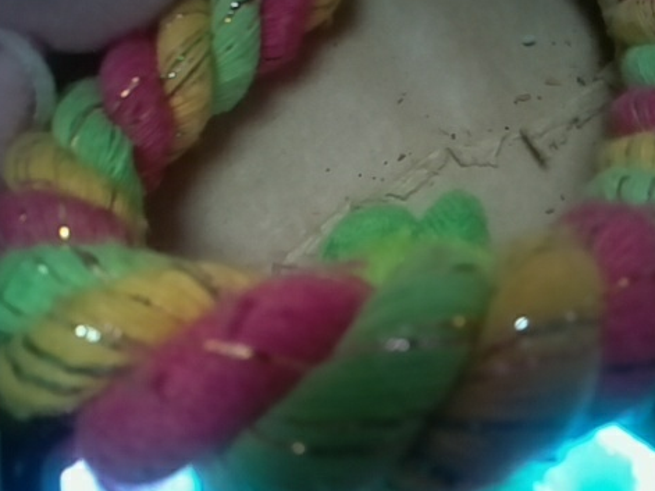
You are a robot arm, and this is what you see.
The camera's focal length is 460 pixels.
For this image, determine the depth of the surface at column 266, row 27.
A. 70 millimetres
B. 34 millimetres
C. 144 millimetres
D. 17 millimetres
A. 70 millimetres
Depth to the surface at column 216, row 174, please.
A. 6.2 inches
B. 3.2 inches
B. 3.2 inches
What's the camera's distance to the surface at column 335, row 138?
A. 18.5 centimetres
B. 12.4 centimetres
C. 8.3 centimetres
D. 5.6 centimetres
C. 8.3 centimetres
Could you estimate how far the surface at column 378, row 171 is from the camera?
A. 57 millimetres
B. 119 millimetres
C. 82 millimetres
C. 82 millimetres
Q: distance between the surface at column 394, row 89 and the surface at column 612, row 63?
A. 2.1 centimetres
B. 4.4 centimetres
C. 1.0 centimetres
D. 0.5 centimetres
B. 4.4 centimetres
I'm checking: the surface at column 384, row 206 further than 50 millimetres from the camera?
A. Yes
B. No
A. Yes
